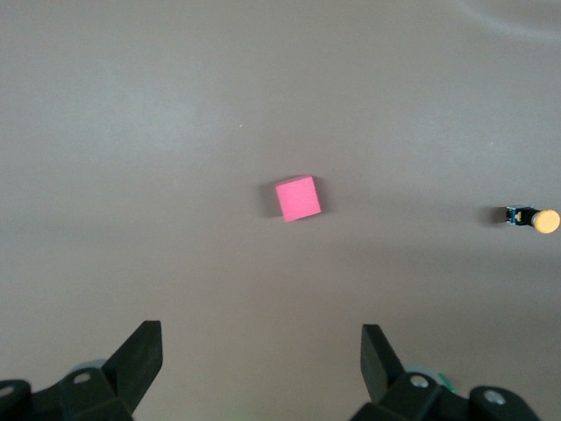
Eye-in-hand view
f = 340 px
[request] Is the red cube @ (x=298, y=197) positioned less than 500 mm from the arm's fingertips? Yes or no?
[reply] yes
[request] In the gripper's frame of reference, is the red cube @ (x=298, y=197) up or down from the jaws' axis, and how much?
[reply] up 55 mm
